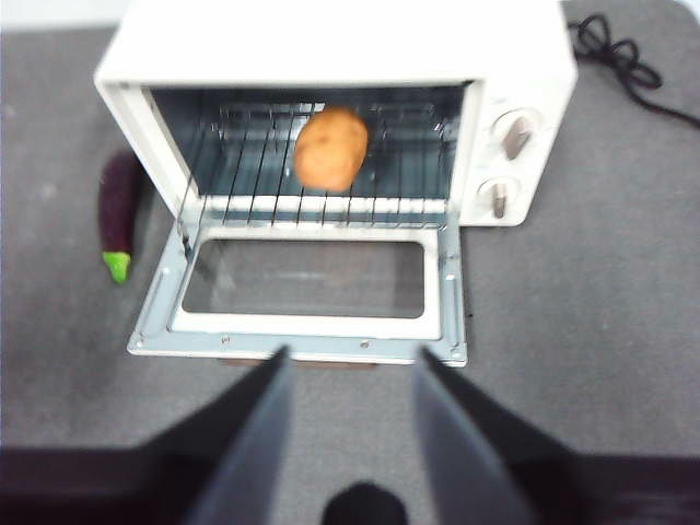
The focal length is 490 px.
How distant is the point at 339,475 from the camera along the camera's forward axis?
1.323 ft

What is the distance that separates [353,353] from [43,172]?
46.5 centimetres

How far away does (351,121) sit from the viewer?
0.438m

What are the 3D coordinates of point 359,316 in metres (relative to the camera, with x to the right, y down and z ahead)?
(0.001, 0.055, 0.483)

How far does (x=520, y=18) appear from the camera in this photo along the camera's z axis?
0.388m

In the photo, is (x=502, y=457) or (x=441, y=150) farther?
(x=441, y=150)

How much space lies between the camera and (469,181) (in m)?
0.446

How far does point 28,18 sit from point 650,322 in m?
0.955

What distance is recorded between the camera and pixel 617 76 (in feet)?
2.146

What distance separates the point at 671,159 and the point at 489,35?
1.080 ft

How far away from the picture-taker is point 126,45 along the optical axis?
39.6 centimetres

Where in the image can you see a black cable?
(613, 54)

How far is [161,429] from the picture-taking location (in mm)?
432

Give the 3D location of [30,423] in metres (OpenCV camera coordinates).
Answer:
(-0.291, 0.145, 0.438)

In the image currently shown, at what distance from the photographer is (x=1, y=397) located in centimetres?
45.2

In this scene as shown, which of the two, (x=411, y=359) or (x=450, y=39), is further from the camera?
(x=411, y=359)

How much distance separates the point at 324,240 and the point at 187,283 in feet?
0.479

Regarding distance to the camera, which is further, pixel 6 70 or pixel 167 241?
pixel 6 70
